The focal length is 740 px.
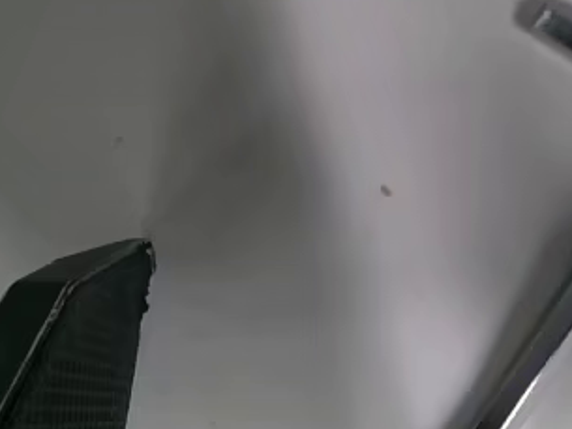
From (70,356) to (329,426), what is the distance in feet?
0.153

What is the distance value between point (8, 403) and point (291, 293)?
0.050 meters

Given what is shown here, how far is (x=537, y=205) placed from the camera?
0.102 meters

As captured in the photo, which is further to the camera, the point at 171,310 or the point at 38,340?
the point at 171,310

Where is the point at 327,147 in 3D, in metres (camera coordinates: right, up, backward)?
(0.006, 0.009, -0.102)

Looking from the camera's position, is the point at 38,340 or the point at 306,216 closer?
the point at 38,340

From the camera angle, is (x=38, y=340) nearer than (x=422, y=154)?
Yes

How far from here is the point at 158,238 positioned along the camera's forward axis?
103 mm

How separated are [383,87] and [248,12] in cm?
2.1

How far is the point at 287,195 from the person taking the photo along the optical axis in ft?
0.338

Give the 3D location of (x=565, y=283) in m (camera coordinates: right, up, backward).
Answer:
(0.039, -0.010, -0.103)

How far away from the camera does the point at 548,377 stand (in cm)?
10.3

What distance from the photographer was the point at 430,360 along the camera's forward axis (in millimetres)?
105

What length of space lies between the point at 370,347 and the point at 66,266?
0.045 m

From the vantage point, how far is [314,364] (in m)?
0.105

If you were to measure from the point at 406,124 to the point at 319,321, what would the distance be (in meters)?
0.030

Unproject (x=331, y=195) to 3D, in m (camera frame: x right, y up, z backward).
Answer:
(0.006, 0.003, -0.103)

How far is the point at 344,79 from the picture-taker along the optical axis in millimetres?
101

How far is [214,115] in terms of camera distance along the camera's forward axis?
0.102 m

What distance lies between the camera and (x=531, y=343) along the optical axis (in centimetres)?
10.3

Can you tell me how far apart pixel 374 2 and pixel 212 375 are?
0.184 feet
